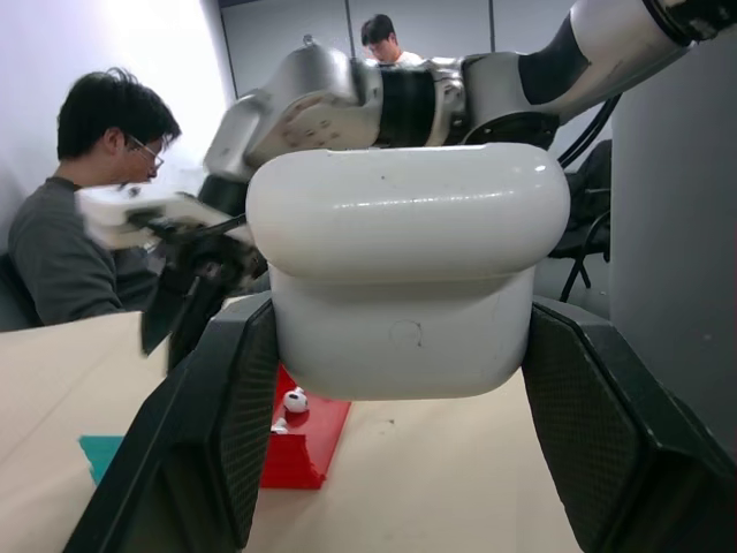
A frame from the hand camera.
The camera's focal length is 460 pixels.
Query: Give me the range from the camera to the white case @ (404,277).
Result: roughly 7.8 centimetres
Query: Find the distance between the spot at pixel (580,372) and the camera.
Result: roughly 7.0 centimetres
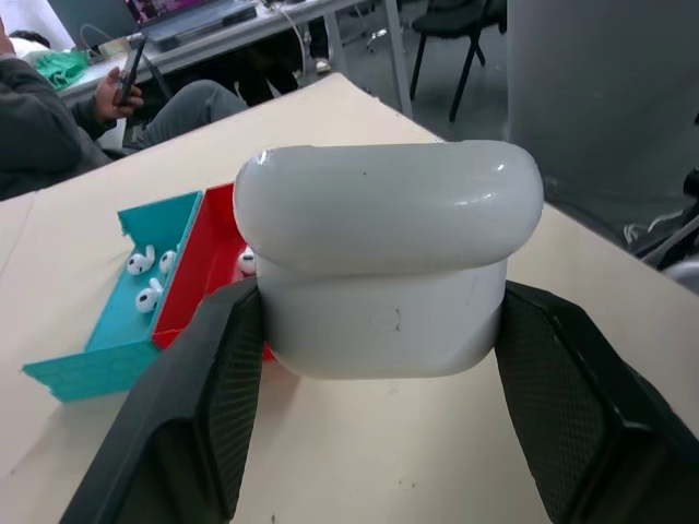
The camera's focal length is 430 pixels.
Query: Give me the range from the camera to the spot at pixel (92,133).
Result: roughly 98.6 centimetres
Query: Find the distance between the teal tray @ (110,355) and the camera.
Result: roughly 22.7 centimetres
